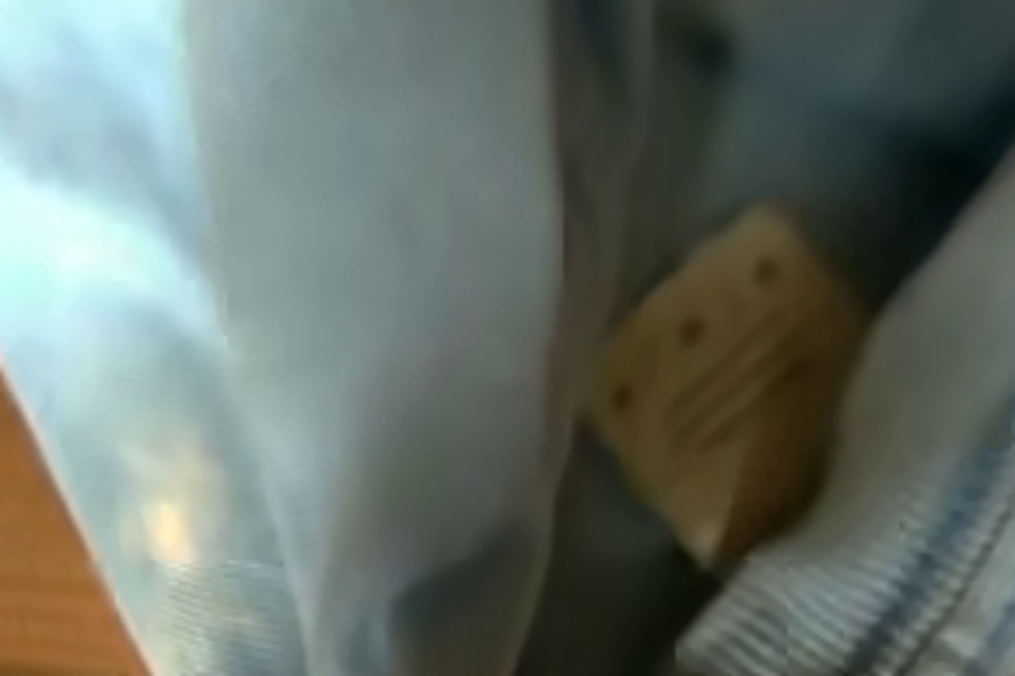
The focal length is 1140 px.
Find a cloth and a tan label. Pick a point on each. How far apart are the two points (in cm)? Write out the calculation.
Cloth: at (299, 68), depth ≈ 18.0 cm
Tan label: at (726, 359), depth ≈ 18.0 cm
Offset across the image ≈ 8.2 cm
Depth offset = 18.0 - 18.0 = 0.0 cm
Total distance = √(offset across the image² + depth offset²) = √(8.2² + 0.0²) = 8.2 cm
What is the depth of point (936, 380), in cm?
16.0
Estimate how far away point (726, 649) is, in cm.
17.6
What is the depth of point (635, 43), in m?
0.173
